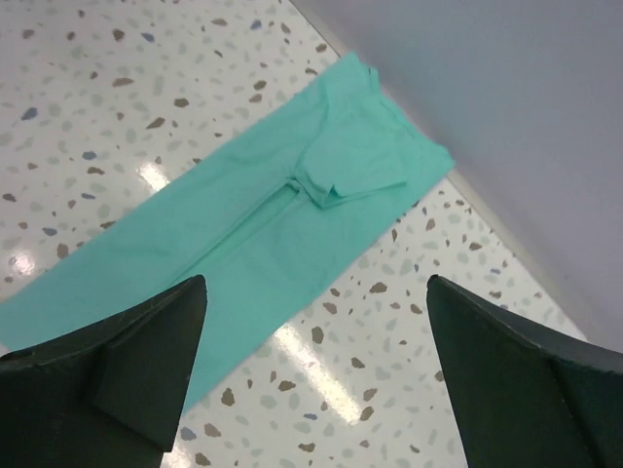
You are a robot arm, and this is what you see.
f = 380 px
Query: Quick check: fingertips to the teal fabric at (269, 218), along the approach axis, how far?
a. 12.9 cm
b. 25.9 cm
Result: b.
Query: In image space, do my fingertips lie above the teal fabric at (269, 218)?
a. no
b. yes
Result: a.
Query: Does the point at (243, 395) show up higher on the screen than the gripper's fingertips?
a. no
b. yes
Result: a.
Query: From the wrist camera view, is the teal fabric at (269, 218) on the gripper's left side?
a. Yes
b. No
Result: a.
